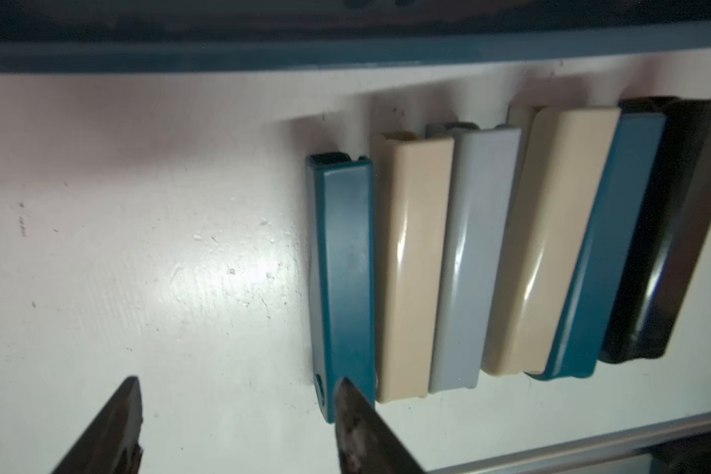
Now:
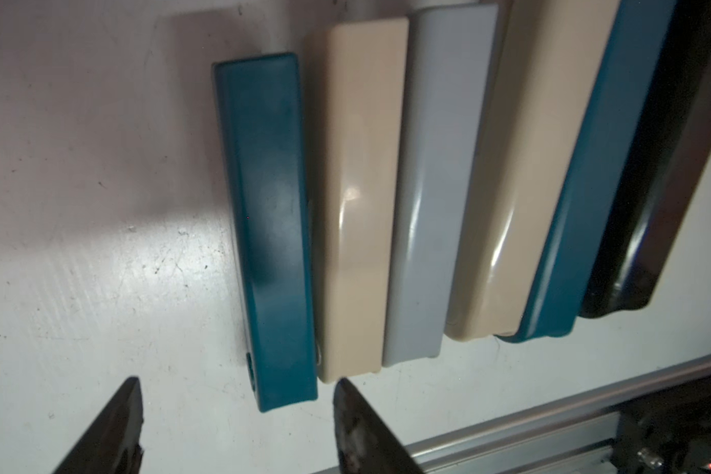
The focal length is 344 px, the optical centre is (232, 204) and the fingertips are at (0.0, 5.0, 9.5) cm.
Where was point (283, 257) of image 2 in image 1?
[353, 301]
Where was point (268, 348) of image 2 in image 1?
[337, 371]
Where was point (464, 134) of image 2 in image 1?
[496, 216]
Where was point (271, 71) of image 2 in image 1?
[352, 174]
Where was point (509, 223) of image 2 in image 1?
[534, 279]
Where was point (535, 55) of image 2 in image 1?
[552, 159]
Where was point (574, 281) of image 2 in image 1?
[593, 328]
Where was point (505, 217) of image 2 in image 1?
[531, 274]
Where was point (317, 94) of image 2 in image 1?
[383, 186]
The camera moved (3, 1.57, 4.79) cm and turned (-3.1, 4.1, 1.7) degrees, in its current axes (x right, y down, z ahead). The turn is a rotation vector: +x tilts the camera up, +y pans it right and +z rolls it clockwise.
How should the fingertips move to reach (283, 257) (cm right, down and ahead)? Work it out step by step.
Same point in image 1: (353, 301)
Lens distortion: small
Without the rotation = (353, 301) rotated by (3.1, -4.1, -1.7) degrees = (327, 276)
Parallax in x = 327 - 283 = 44 px
Pixels from centre = 327 - 232 = 95 px
Depth = (focal length × move right - pixels from centre × move ahead) / parallax = (344 × 3 - 95 × 4.79) / 44 = (1032 - 455.05) / 44 = 576.95 / 44 = 13.1 cm
Right of the camera = (x - centre x) × depth / focal length = (283 - 232) × 13.1 / 344 = 1.9 cm
Down from the camera = (y - centre y) × depth / focal length = (257 - 204) × 13.1 / 344 = 2.0 cm
From the fingertips = (right, down, depth) - fingertips = (1.9, 2.0, 13.1) - (0.0, 5.0, 9.5) = (1.9, -3.0, 3.6) cm
If I closed now, would that point be between the fingertips? no
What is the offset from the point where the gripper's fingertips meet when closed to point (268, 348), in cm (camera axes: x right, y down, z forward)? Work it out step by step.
Same point in image 1: (337, 371)
Lens distortion: small
Without the rotation = (337, 371) rotated by (3.1, -4.1, -1.7) degrees = (313, 343)
Parallax in x = 313 - 268 = 45 px
Pixels from centre = 313 - 232 = 81 px
Depth = (focal length × move right - pixels from centre × move ahead) / parallax = (344 × 3 - 81 × 4.79) / 45 = (1032 - 387.99) / 45 = 644.01 / 45 = 14.3 cm
Right of the camera ≈ 1.5 cm
Down from the camera ≈ 5.6 cm
From the fingertips = (right, down, depth) - fingertips = (1.5, 5.6, 14.3) - (0.0, 5.0, 9.5) = (1.5, 0.6, 4.8) cm
If I closed now, would that point be between the fingertips? no
